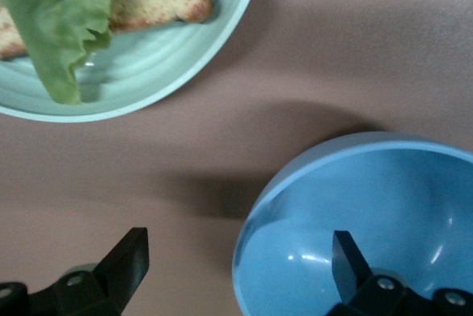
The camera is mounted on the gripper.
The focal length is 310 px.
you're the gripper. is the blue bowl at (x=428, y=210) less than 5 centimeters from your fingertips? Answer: No
